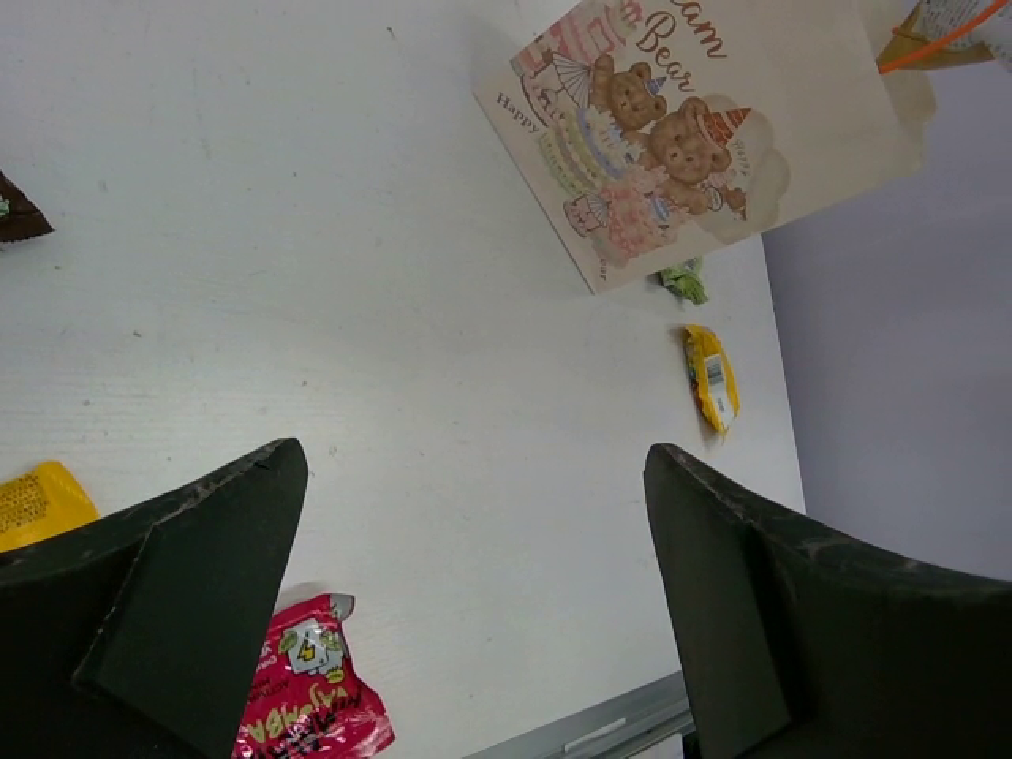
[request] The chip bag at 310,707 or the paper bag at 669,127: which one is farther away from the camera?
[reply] The paper bag.
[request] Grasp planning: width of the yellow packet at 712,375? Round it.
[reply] Around 2 in.
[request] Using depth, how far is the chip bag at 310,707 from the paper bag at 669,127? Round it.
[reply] Around 18 in.
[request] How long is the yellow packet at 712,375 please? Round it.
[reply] Around 5 in.
